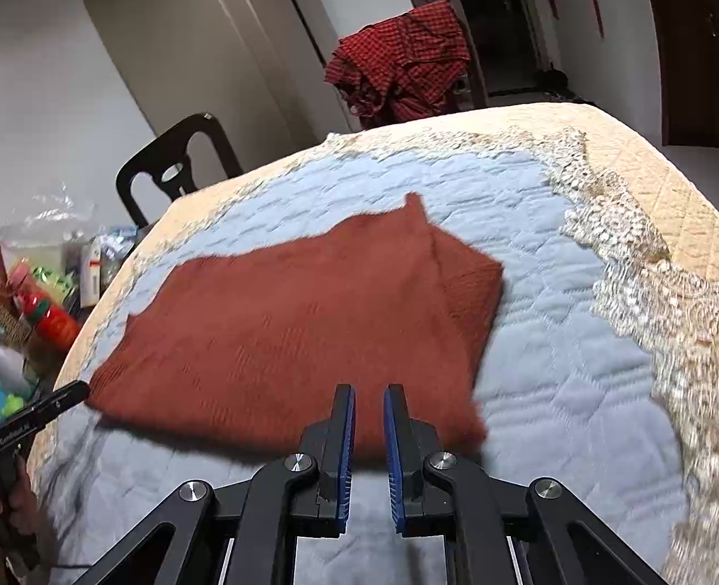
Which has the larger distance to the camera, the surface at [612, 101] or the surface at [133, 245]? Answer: the surface at [612, 101]
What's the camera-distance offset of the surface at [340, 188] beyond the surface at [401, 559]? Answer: 0.273 m
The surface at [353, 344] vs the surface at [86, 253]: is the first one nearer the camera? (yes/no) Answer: yes
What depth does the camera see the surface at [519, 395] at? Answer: 0.150 m
